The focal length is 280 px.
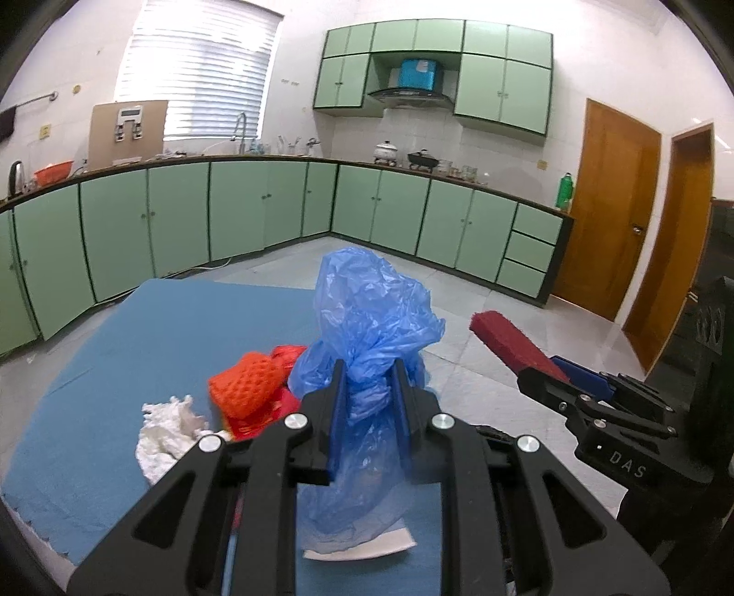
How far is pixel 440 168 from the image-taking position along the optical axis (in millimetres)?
2124

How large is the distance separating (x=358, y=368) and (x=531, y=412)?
1.177m

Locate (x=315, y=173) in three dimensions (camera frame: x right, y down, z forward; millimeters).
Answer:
(-477, -1098, 2235)

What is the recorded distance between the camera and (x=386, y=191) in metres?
2.295

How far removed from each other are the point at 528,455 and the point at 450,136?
9.401ft

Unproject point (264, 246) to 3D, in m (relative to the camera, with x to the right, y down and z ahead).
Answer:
(-0.826, -0.423, 2.052)

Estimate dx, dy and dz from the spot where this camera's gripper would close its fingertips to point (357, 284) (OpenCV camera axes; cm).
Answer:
(-0.6, -4.3, 0.7)

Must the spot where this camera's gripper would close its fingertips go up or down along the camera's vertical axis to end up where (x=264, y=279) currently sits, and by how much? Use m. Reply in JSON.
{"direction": "up", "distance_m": 0.168}

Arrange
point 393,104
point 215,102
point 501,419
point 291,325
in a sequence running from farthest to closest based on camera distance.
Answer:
point 393,104, point 215,102, point 501,419, point 291,325

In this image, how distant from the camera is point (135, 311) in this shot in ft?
1.248

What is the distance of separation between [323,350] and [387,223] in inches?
93.66

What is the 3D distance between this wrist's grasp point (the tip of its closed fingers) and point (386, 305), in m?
0.034

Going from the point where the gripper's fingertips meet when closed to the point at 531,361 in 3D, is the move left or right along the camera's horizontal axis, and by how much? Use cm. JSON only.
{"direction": "right", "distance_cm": 10.5}

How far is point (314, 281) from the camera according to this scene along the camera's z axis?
1773mm

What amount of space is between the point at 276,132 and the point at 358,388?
282.8 centimetres

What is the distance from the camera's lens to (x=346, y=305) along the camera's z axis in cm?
13.1

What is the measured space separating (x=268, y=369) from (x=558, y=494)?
235 millimetres

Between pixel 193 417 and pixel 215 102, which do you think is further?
pixel 215 102

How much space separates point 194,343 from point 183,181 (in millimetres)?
1465

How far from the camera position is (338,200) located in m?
2.578

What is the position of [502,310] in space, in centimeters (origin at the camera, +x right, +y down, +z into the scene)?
(90.3, 6.6, 179.4)

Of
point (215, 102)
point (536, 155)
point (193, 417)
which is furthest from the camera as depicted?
point (536, 155)

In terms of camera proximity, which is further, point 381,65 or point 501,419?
point 381,65

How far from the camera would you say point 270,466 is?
0.189ft

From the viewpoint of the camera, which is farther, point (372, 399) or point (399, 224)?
point (399, 224)

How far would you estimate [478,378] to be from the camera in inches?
45.05

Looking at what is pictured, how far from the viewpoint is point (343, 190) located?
2519mm
